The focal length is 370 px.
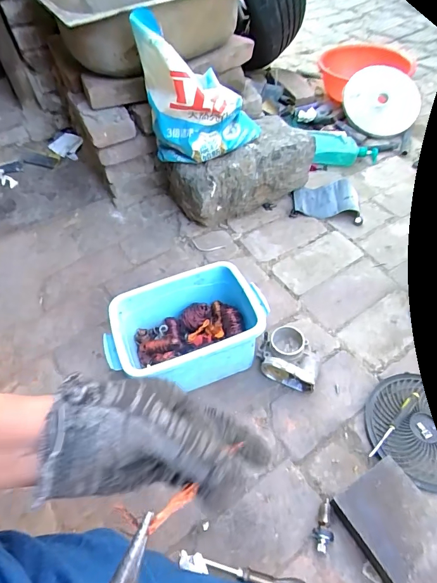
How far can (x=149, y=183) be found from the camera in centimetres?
111.0

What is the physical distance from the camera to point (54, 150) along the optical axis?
1.283 meters

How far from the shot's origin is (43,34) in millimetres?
1029

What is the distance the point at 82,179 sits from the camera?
3.910ft

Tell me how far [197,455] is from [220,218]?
0.825 metres

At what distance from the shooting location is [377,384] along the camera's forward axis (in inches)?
28.68

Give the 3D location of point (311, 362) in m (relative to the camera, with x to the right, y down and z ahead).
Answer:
(0.178, 0.137, 0.718)

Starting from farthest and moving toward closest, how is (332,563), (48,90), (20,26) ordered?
1. (48,90)
2. (20,26)
3. (332,563)

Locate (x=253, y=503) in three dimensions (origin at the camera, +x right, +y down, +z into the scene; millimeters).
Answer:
(60, 360, 636)

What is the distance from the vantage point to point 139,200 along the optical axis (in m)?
1.105

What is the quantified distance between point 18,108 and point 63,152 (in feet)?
0.706

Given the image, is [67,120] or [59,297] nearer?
[59,297]

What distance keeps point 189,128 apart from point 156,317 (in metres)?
0.429

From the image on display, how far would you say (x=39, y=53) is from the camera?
42.84 inches

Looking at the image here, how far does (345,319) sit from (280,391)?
0.228m

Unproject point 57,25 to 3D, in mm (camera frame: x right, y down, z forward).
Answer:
(-416, -687, 964)

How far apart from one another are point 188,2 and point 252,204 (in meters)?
0.467

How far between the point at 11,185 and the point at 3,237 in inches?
8.49

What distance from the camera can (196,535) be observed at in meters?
0.610

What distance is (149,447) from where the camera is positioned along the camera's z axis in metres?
0.216

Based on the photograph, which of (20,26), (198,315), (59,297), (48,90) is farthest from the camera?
(48,90)

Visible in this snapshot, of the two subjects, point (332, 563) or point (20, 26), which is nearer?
point (332, 563)

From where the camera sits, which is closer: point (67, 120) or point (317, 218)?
point (317, 218)
